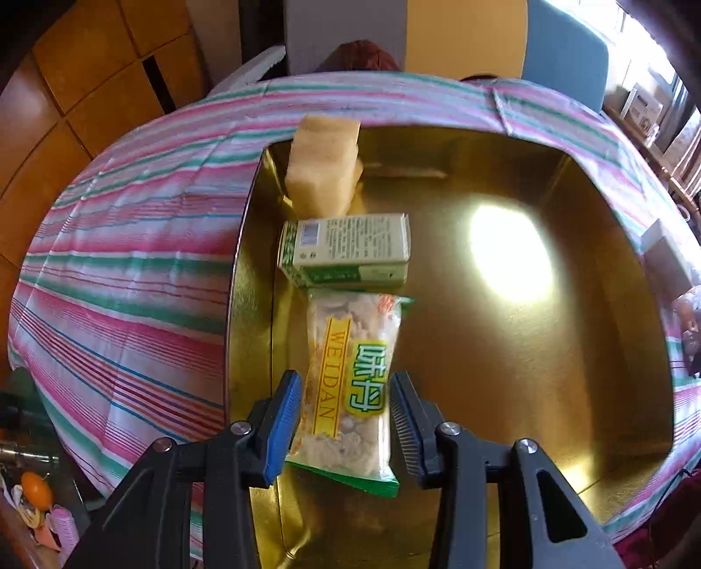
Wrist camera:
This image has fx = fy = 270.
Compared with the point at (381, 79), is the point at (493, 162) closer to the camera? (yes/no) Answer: Yes
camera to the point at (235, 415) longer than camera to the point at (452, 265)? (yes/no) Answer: No
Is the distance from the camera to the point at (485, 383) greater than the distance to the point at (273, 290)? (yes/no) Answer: No
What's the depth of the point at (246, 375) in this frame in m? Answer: ~0.116 metres
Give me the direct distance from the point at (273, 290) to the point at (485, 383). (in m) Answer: ~0.144 metres
